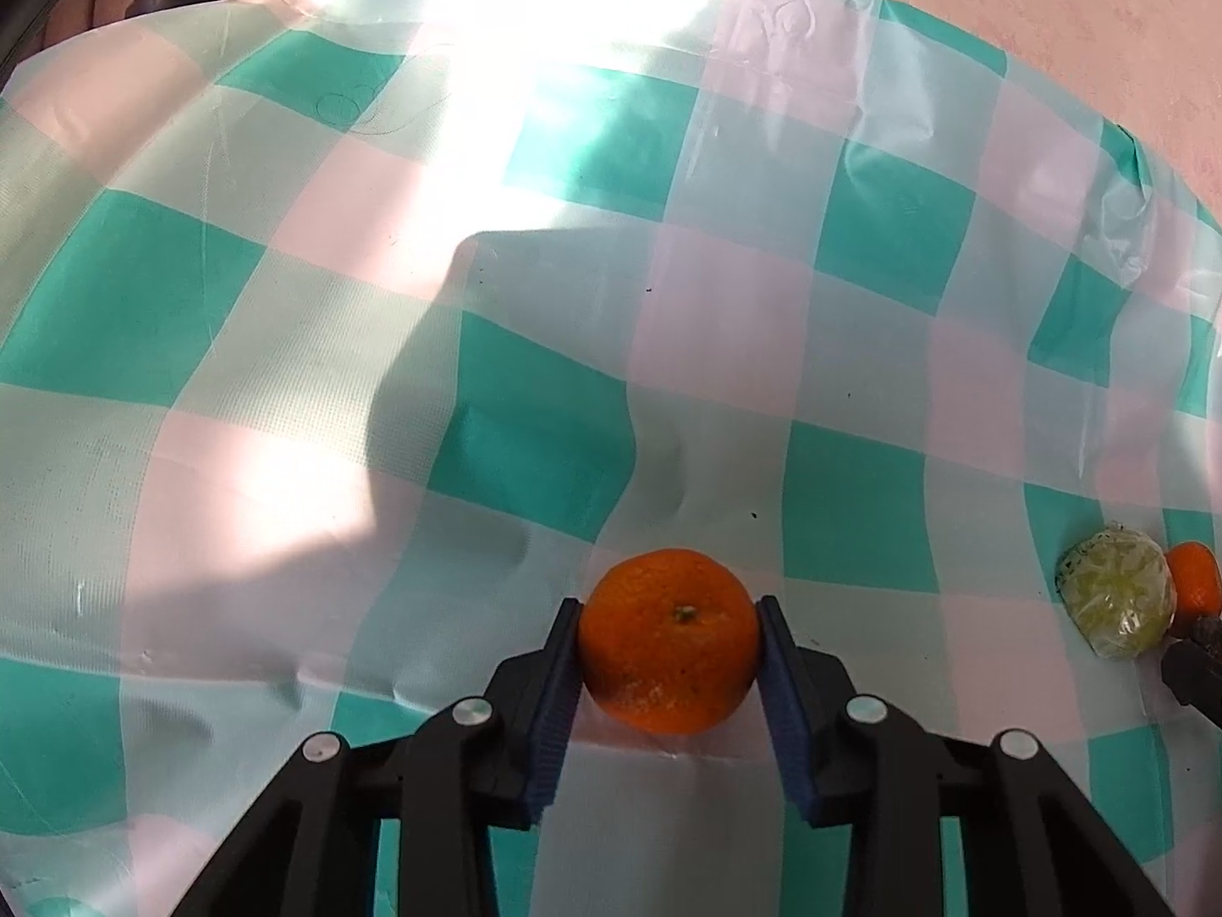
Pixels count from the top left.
To pick up the mandarin, how wide is it across? Tell me briefly.

Best guess: 3.7 cm.

What's the z-distance of the mandarin from the camera? Answer in a sentence.

It's about 9.7 cm away.

How far is the tablecloth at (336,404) from me, looking through this camera? Answer in a sentence.

It's roughly 8.5 cm from the lens.

